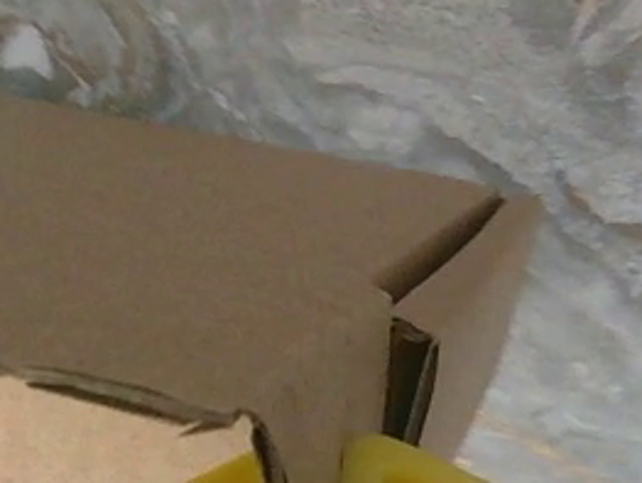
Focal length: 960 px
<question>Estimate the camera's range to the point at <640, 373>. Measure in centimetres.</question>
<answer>Looks like 28.7 cm.</answer>
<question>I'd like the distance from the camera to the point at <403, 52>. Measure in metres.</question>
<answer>Somewhere near 0.295 m.</answer>
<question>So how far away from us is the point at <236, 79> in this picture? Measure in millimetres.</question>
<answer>About 313 mm from the camera.</answer>
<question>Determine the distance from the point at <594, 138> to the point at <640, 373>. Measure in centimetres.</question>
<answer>roughly 7.0 cm</answer>
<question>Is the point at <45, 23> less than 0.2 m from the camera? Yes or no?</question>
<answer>no</answer>
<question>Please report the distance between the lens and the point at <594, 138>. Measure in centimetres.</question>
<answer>28.2 cm.</answer>
